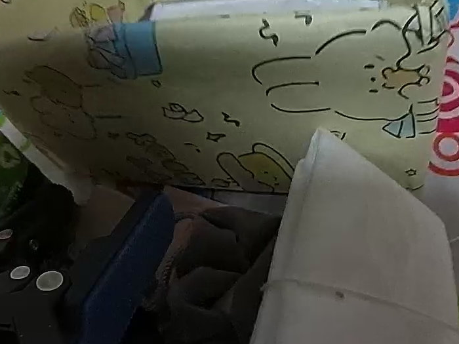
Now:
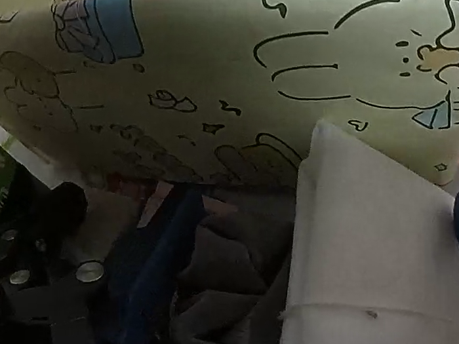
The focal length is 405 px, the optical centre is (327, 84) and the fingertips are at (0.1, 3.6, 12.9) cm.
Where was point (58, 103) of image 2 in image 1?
[81, 113]
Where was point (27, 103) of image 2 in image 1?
[51, 111]
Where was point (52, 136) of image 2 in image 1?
[69, 142]
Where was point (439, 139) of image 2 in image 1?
[408, 147]
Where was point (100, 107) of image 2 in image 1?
[118, 117]
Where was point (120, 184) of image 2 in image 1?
[129, 188]
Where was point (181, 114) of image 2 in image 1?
[190, 124]
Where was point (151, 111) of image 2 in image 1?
[163, 121]
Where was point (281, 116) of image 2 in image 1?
[274, 127]
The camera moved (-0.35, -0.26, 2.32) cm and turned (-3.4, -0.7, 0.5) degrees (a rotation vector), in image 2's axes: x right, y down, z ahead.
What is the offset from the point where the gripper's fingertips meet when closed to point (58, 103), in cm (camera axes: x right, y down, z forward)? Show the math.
Same point in image 1: (81, 113)
Lens distortion: too large to triangulate
Depth by eye: about 11.3 cm
Right of the camera: about -9.0 cm
Down from the camera: about 0.7 cm
From the fingertips = (right, down, depth) - fingertips = (-9.0, 0.7, 11.3) - (0.1, 3.6, 12.9) = (-9.1, -2.9, -1.6) cm
If I closed now, would that point be between the fingertips? no
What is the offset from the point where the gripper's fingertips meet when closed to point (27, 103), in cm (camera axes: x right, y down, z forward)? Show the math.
Same point in image 1: (51, 111)
Lens distortion: too large to triangulate
Depth by eye: about 11.4 cm
Right of the camera: about -10.6 cm
Down from the camera: about 0.7 cm
From the fingertips = (right, down, depth) - fingertips = (-10.6, 0.7, 11.4) - (0.1, 3.6, 12.9) = (-10.7, -2.9, -1.5) cm
If I closed now, would that point be between the fingertips? no
